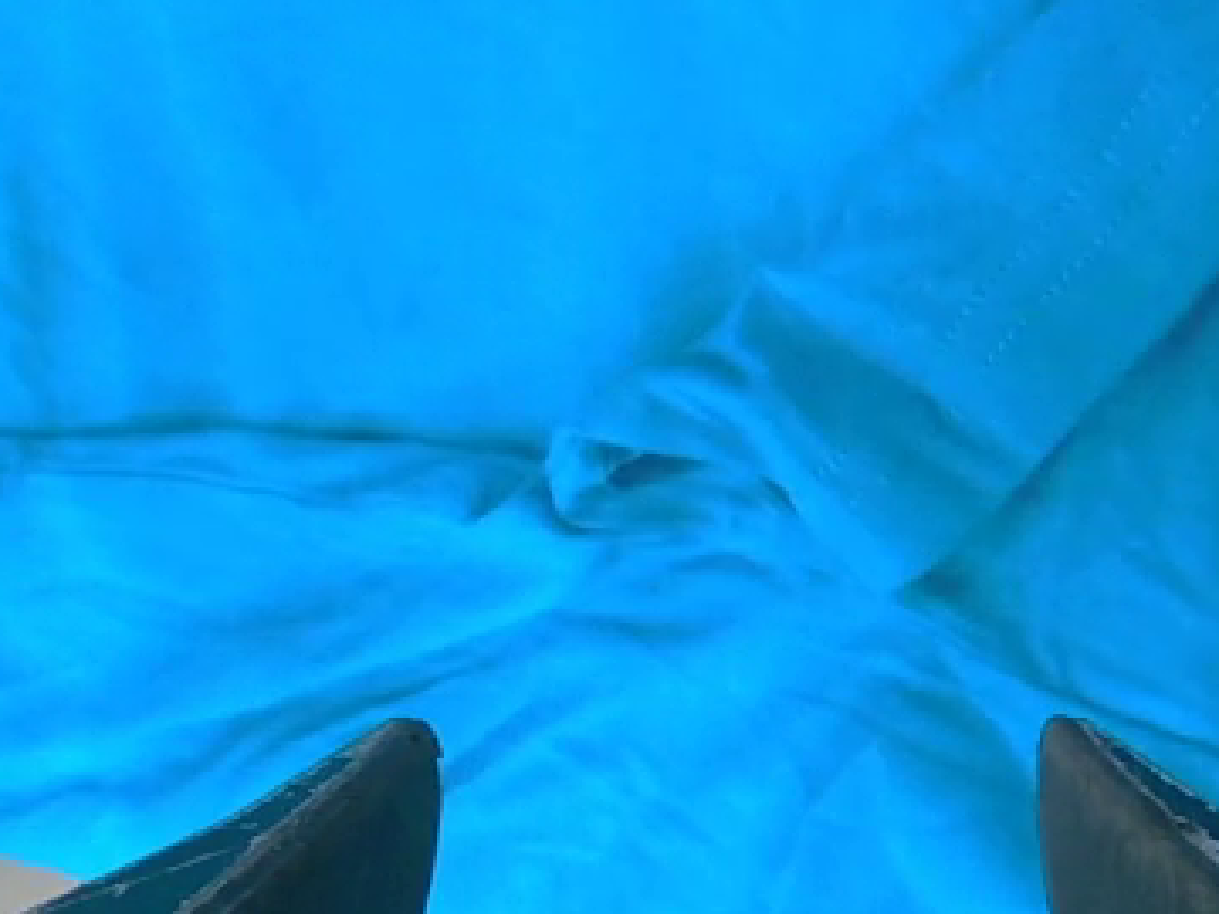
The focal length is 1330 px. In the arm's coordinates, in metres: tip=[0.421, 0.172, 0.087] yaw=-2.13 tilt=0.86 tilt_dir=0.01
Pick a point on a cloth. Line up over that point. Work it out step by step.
Cloth: pixel (736, 282)
Going straight down, the gripper lands at: (962, 637)
Error right in the picture ≈ -0.041 m
Error up in the picture ≈ 0.053 m
Picture right, in the arm's axes = (cos(yaw), sin(yaw)) = (cos(-2.13), sin(-2.13)) = (-0.531, -0.848)
Picture up, in the arm's axes = (-sin(yaw), cos(yaw)) = (0.848, -0.531)
Move = error right · picture right + error up · picture up = -0.041 · (-0.531, -0.848) + 0.053 · (0.848, -0.531) = (0.067, 0.007) m
Target = tip + move = (0.421, 0.172) + (0.067, 0.007) = (0.488, 0.179) m
Distance to move = √(0.067² + 0.007²) = 0.067 m
Already lined up (within 0.02 m)? 0.067 ≥ 0.02, so no
